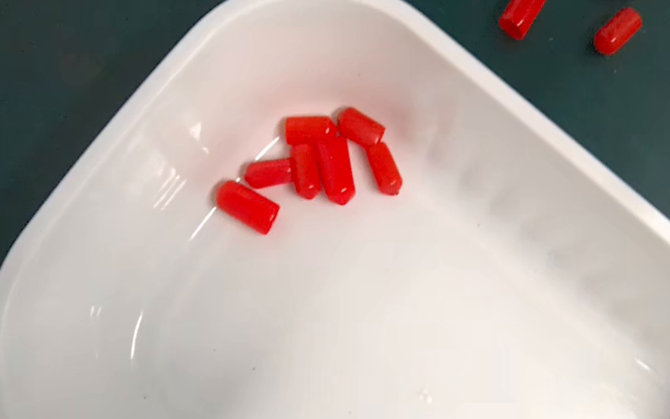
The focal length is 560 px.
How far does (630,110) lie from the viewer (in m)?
0.235

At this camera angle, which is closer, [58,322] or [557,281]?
[58,322]

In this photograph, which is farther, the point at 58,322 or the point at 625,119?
the point at 625,119

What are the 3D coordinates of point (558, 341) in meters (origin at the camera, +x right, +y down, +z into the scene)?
(0.089, 0.049, 0.211)

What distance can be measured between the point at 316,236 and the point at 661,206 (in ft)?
0.473

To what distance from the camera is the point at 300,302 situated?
8.58 inches

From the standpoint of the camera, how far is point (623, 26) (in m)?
0.236

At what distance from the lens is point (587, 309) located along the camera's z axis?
0.698 feet

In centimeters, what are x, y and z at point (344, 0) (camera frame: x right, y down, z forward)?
(0.4, -5.7, 18.3)

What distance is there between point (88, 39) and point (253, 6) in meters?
0.097

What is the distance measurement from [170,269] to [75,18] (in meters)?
0.101

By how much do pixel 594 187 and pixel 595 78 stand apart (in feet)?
0.301

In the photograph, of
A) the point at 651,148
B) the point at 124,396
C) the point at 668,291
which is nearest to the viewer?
the point at 668,291

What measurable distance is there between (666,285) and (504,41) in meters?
0.119

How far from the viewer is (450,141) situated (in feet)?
0.683

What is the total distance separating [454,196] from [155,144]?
0.359ft

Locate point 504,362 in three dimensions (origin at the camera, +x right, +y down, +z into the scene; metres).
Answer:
(0.067, 0.056, 0.210)

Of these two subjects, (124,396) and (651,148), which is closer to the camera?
(124,396)

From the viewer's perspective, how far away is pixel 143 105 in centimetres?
17.4

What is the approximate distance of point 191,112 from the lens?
194mm

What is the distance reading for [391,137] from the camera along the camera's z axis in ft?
0.750

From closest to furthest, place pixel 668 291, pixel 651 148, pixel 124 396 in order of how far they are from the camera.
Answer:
pixel 668 291 < pixel 124 396 < pixel 651 148

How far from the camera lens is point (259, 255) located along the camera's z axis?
223mm
